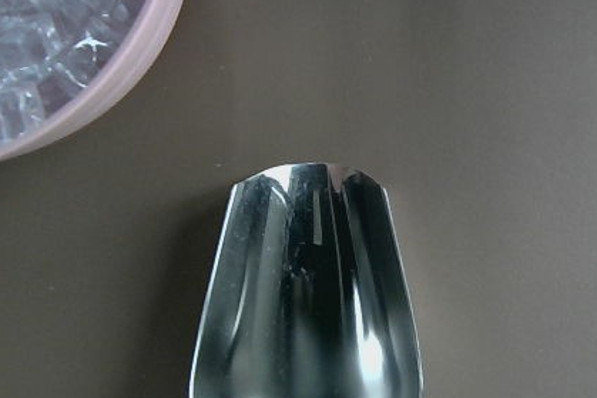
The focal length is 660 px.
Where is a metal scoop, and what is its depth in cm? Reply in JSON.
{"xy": [308, 363], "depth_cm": 32.4}
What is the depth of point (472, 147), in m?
0.358
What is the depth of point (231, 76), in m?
0.360
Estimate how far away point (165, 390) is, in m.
0.351
